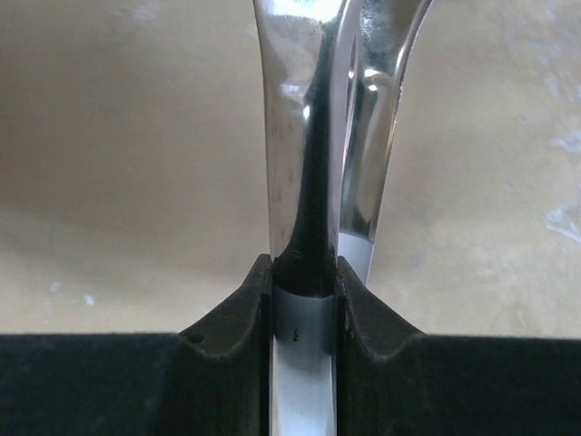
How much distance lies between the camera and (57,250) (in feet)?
0.754

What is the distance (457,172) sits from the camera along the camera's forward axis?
0.189m

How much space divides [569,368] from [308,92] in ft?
0.297

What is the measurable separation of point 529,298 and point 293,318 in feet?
0.479

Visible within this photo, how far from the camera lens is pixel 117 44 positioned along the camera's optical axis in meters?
0.199

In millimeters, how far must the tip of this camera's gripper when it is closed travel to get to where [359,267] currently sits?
60

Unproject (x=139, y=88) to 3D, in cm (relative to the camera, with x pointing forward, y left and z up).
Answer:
(20.3, 7.7, 6.6)

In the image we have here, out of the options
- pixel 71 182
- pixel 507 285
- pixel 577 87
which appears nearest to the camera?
pixel 577 87

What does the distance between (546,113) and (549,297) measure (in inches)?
3.68

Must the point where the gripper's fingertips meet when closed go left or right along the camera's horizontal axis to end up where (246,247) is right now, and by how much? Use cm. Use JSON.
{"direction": "left", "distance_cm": 2.9}

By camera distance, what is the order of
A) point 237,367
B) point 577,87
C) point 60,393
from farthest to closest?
point 577,87
point 237,367
point 60,393

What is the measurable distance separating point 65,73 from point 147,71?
44 mm

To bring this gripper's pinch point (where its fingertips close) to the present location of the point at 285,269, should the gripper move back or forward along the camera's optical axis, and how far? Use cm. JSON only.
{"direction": "back", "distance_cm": 2.8}

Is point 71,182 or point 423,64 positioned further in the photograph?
point 71,182

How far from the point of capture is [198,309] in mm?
226

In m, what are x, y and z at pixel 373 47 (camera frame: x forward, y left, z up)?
(0.172, -0.037, 0.075)

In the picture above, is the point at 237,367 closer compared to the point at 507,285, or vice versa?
the point at 237,367

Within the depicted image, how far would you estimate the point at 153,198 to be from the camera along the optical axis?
215 millimetres

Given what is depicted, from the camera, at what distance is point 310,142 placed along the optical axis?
0.367 feet

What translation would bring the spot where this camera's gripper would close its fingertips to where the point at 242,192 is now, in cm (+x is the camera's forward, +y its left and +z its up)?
(5.8, 3.1, 3.1)

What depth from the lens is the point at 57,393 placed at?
0.032 meters

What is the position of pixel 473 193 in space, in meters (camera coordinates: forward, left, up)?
(0.191, -0.091, 0.012)

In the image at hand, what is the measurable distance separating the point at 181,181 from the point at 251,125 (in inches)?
1.90

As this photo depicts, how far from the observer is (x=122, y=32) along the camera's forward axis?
0.649ft

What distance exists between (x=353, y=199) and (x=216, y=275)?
8.8 cm

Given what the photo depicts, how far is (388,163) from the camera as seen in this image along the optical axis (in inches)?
7.60

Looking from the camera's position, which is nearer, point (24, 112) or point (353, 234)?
point (353, 234)
